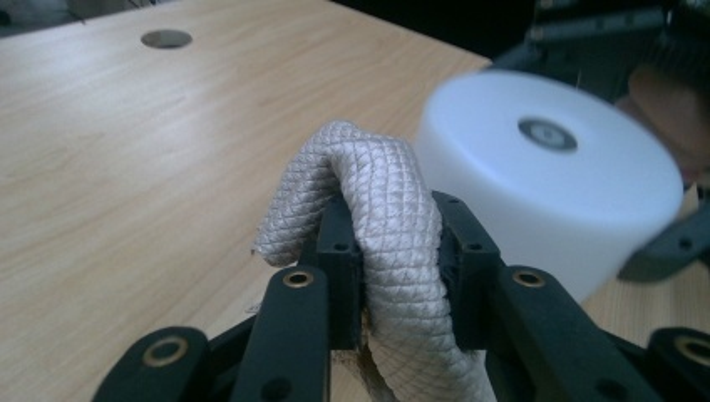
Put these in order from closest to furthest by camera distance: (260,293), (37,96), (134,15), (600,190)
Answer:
1. (600,190)
2. (260,293)
3. (37,96)
4. (134,15)

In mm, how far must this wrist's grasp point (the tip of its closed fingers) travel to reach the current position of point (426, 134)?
30

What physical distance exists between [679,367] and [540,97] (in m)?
0.087

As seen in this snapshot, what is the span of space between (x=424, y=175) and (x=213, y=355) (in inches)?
2.74

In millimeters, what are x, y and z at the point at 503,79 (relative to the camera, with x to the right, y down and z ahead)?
(52, -43, 127)

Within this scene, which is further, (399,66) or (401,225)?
(399,66)

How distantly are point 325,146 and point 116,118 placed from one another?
261 millimetres

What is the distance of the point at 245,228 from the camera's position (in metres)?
0.224

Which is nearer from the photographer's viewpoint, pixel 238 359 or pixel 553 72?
pixel 238 359

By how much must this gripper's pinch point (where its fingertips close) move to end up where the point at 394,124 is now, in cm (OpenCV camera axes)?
(2.5, -7.6, 21.4)

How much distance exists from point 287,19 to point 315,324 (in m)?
0.481

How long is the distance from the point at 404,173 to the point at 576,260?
0.189 ft

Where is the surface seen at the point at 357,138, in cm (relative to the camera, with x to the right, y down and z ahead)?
(0.1, -1.6, 9.4)

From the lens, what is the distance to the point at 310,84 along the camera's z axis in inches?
13.98

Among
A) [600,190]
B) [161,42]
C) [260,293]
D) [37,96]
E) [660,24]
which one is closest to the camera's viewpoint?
[600,190]

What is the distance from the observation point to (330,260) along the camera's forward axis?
0.075m

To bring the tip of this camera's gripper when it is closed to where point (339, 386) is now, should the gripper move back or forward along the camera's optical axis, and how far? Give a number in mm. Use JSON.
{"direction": "forward", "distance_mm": 55}

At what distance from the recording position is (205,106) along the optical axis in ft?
1.004

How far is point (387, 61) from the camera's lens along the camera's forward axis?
0.417m

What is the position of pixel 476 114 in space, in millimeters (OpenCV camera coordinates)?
(33, -24, 100)

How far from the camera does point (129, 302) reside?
7.17 inches

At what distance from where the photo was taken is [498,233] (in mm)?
89

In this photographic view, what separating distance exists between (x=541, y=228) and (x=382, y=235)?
0.047 metres

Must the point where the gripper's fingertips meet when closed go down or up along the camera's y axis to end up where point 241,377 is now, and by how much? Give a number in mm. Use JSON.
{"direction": "down", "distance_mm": 17}

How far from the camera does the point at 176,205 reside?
0.751 feet

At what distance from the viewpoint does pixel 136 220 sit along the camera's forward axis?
217 millimetres

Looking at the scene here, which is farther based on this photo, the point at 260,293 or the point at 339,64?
the point at 339,64
